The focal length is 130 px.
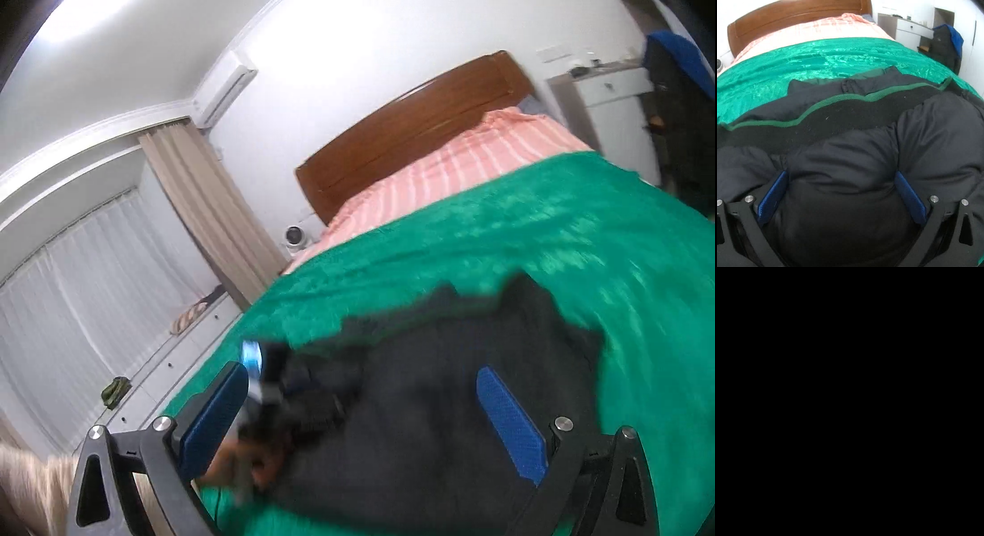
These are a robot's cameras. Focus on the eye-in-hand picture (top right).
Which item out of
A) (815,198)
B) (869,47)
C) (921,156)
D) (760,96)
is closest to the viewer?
(815,198)

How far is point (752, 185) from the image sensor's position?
7.5cm

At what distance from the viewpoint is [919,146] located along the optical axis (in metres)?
0.11

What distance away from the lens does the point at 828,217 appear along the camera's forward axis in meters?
0.07

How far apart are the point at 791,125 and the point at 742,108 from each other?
215mm

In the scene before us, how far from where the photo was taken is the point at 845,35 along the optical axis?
0.84 metres

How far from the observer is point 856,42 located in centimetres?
57.2

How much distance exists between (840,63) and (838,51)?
155 mm

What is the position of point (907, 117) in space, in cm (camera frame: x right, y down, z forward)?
(6.1, -1.7, 12.7)

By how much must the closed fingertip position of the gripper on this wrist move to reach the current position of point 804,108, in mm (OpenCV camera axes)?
(-41, -66, 5)

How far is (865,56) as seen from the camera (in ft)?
1.27

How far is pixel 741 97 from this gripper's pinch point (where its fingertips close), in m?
0.33

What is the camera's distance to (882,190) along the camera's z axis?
9.7cm

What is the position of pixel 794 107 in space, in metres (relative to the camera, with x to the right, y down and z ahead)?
(-0.062, -0.029, 0.133)

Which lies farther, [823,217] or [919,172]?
[919,172]

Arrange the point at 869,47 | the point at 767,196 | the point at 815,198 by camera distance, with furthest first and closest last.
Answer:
the point at 869,47, the point at 815,198, the point at 767,196

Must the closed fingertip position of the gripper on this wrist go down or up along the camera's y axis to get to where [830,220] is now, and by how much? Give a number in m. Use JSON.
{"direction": "down", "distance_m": 0.019}

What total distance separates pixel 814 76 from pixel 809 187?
0.29 metres

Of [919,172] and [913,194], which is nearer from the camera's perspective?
[913,194]

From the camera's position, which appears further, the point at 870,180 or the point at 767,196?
the point at 870,180

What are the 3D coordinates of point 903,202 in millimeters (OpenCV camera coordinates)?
(42, 53, 82)

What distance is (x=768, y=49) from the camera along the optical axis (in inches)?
27.97

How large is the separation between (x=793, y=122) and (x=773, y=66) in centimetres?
40.2

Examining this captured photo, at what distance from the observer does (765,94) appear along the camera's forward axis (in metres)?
0.24

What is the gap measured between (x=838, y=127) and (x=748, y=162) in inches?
3.68

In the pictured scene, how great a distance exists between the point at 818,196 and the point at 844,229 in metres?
0.03

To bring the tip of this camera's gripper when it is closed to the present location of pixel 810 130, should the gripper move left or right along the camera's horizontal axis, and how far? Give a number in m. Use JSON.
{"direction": "left", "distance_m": 0.027}
